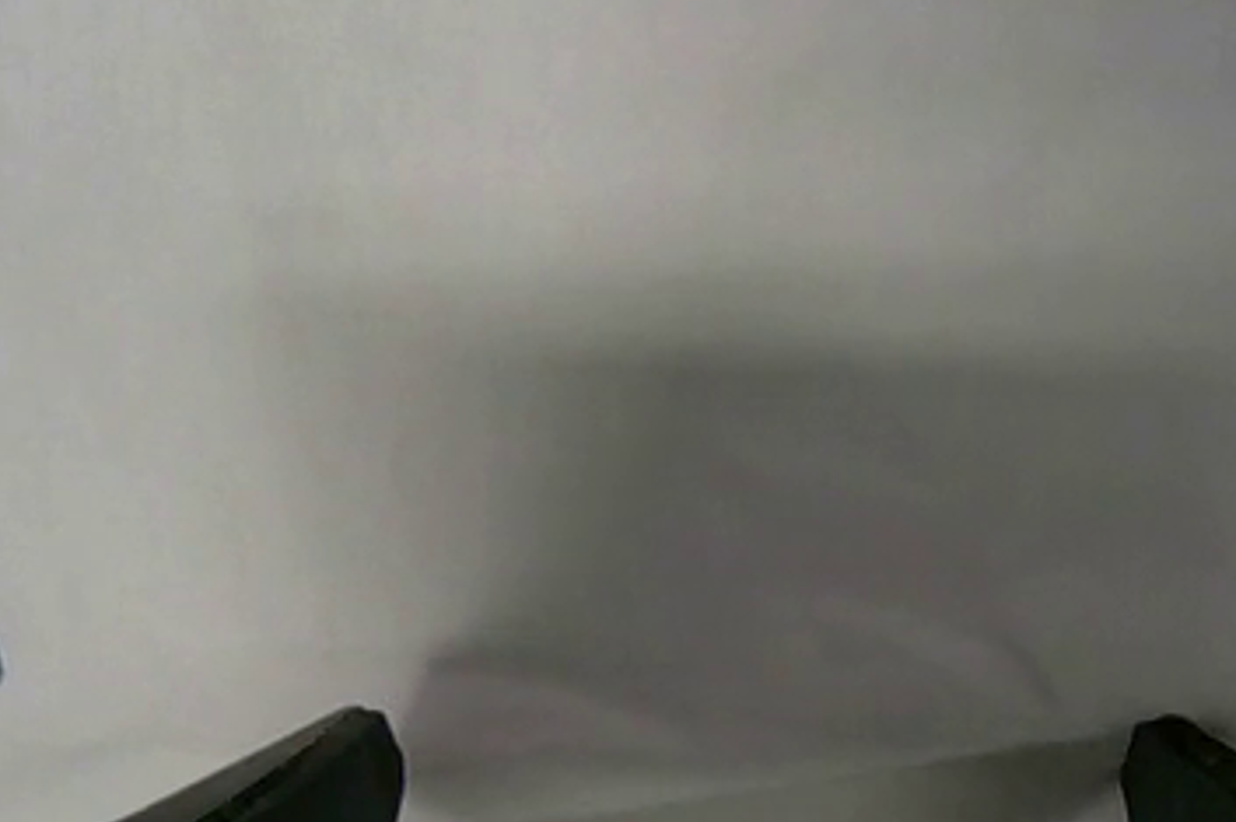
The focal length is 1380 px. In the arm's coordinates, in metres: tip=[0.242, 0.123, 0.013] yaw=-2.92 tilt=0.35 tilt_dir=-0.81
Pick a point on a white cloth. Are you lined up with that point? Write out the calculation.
White cloth: pixel (751, 260)
Spot straight below the gripper: (771, 722)
Offset right in the picture ~ 0.000 m
Offset up in the picture ~ 0.053 m
Picture right, in the arm's axes = (cos(yaw), sin(yaw)) = (cos(-2.92), sin(-2.92)) = (-0.976, -0.220)
Picture up, in the arm's axes = (-sin(yaw), cos(yaw)) = (0.220, -0.976)
Move = offset right * picture right + offset up * picture up = 0.000 * (-0.976, -0.220) + 0.053 * (0.220, -0.976) = (0.012, -0.052) m
Target = tip + move = (0.242, 0.123) + (0.012, -0.052) = (0.254, 0.071) m
Distance to move = sqrt(0.012**2 + (-0.052)**2) = 0.053 m
Lined up (within 0.02 m)? 0.053 >= 0.02, so no
